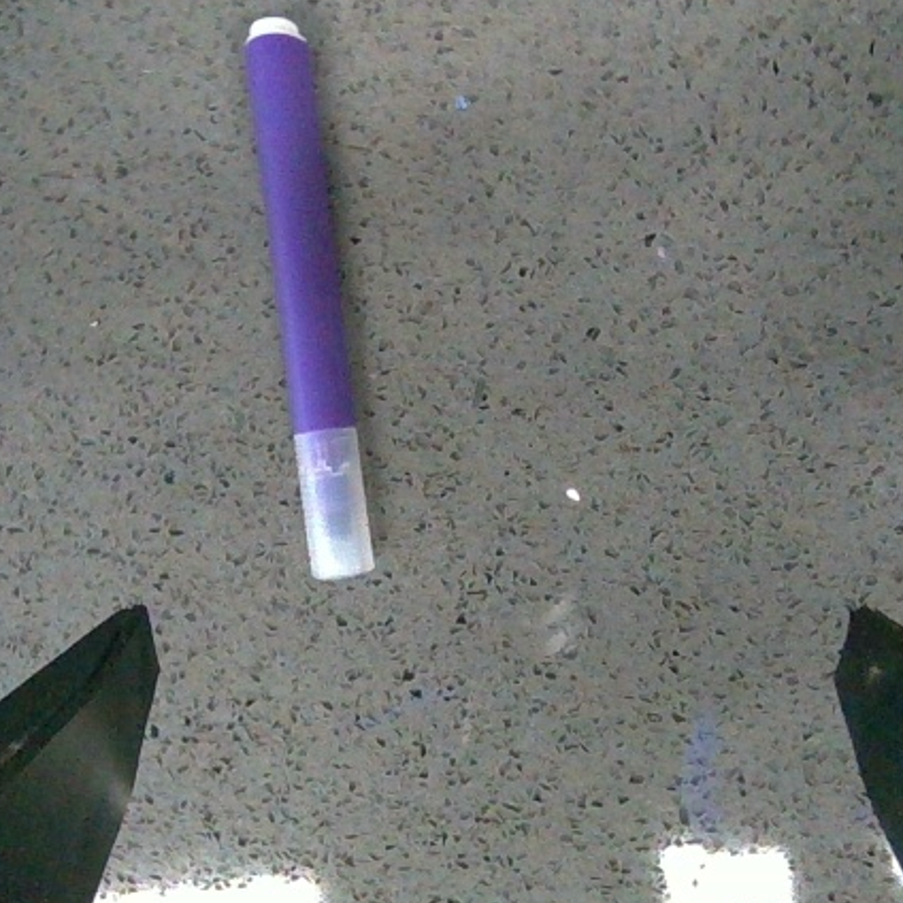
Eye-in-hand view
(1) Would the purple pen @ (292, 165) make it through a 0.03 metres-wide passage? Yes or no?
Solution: Yes
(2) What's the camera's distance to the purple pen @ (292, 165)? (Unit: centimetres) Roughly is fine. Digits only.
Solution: 20
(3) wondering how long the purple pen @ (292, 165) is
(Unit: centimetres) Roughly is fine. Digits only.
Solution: 13
